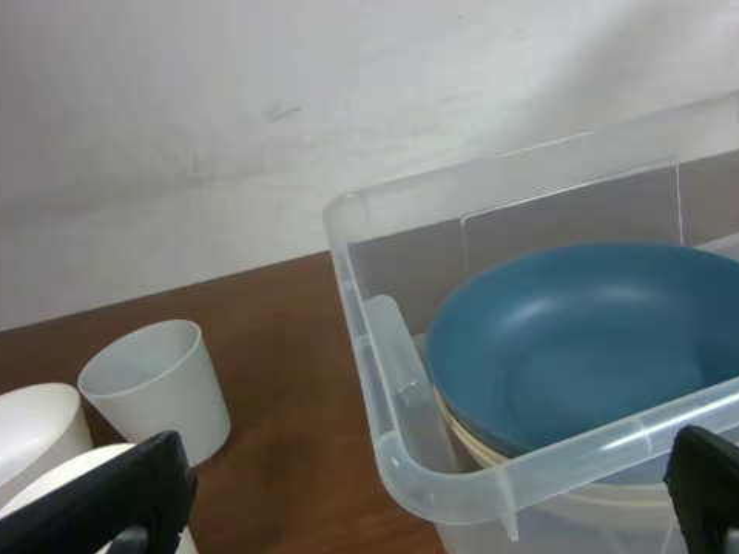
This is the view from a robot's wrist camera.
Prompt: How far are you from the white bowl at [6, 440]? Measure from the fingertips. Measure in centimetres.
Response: approx. 42.7 cm

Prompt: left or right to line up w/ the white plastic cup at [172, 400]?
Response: left

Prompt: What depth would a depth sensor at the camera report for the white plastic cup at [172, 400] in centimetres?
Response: approx. 30.7 cm

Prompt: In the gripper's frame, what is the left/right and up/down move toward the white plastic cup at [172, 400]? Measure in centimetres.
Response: left 16.2 cm, down 13.0 cm

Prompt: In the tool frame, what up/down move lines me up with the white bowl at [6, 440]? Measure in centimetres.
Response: down 19.7 cm

